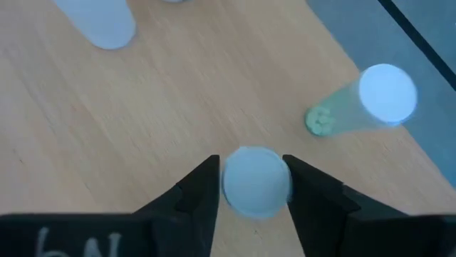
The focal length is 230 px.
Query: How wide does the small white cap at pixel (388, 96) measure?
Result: 1.0 inches.
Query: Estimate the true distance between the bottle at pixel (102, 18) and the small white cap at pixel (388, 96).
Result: 5.8 inches.
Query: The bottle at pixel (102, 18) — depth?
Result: 4.9 inches.
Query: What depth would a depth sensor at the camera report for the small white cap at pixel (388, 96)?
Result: 3.8 inches.
